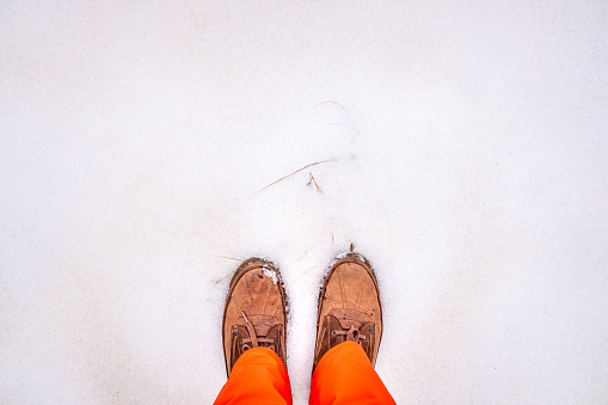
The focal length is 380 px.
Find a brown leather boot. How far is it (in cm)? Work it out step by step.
Position in the image: (255, 312)
Opposite edges: (228, 375), (262, 259)
Size in pixels = √((262 - 228)² + (375 - 259)²) = 121 px
Real size ≈ 20.5 cm
Depth = focal length × real size / size in pixels = 380 × 20.5 / 121 = 64.4 cm
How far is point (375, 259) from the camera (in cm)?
65.0
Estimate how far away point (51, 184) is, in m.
0.648
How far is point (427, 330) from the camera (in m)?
0.650
